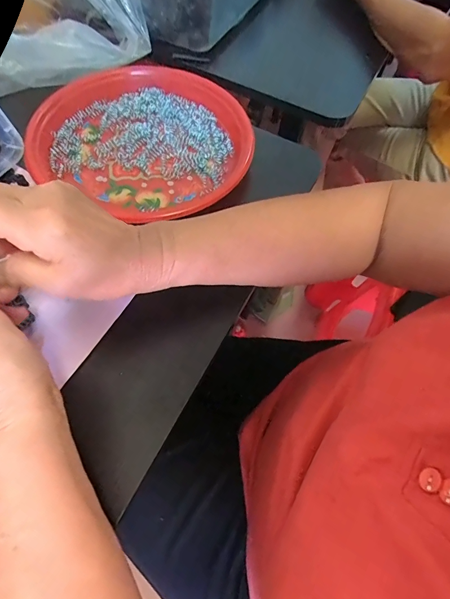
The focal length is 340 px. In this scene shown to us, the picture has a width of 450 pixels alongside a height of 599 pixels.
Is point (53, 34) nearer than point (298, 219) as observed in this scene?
No

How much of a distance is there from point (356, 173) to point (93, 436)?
845 millimetres

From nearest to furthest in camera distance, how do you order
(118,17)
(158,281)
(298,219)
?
1. (158,281)
2. (298,219)
3. (118,17)

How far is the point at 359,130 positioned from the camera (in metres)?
0.733

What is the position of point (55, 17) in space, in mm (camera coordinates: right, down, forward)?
(-249, -415, 492)

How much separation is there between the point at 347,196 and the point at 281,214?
0.059 m

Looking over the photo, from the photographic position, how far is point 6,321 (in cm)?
20.1

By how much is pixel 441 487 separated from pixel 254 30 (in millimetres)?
751

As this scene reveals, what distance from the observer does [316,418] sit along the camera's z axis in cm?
27.6

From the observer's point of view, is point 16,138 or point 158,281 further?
point 16,138

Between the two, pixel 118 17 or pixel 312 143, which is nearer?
pixel 118 17

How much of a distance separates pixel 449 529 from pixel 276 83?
80.1cm

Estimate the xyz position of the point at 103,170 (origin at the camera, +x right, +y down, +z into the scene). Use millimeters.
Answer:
(-134, -143, 372)

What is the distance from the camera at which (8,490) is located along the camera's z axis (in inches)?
6.89

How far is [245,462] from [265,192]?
1.034 ft

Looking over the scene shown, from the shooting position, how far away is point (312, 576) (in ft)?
0.652

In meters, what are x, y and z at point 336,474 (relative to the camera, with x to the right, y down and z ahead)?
(0.070, 0.110, 0.216)

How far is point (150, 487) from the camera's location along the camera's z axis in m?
0.351

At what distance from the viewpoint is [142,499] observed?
0.346 meters

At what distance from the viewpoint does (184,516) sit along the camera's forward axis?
0.344 m

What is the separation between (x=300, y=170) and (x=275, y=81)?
17.58 inches

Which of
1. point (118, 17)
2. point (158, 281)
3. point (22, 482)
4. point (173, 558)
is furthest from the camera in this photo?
point (118, 17)

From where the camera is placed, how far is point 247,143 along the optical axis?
37.9 cm
